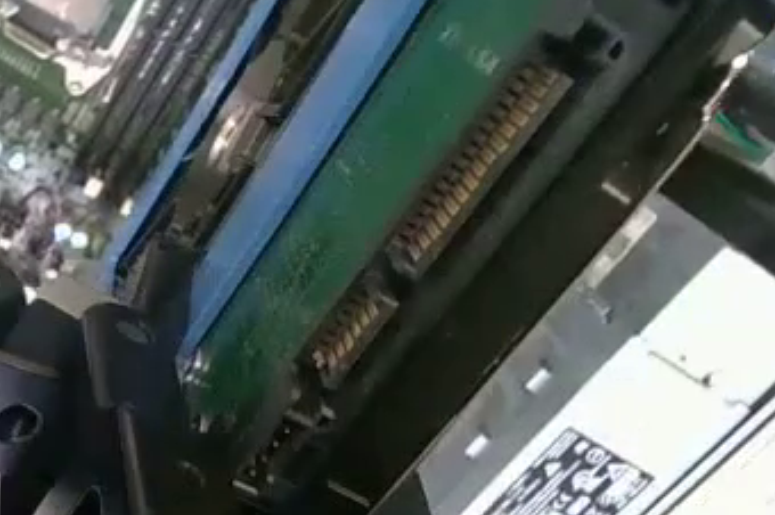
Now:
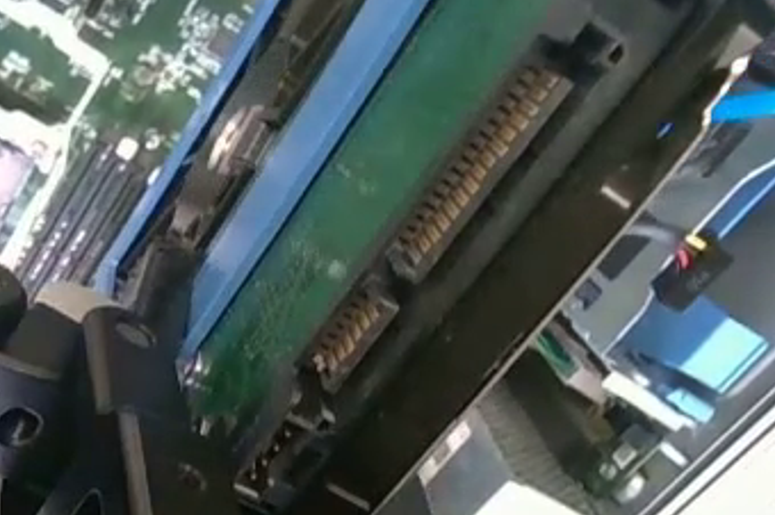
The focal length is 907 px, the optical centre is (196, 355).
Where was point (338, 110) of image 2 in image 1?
moved
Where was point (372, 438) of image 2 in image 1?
on the gripper
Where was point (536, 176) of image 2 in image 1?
moved
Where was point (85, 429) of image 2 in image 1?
on the gripper
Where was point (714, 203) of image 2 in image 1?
out of view
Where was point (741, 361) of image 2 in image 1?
out of view
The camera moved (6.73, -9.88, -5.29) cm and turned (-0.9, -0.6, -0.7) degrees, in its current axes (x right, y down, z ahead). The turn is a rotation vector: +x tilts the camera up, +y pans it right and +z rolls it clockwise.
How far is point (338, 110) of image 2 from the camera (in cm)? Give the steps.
Match in image 1: it moved, so can't triangulate
Depth: about 12.0 cm
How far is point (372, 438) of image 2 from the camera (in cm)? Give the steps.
Match in image 1: it moves with the camera, so can't triangulate
Depth: about 10.6 cm
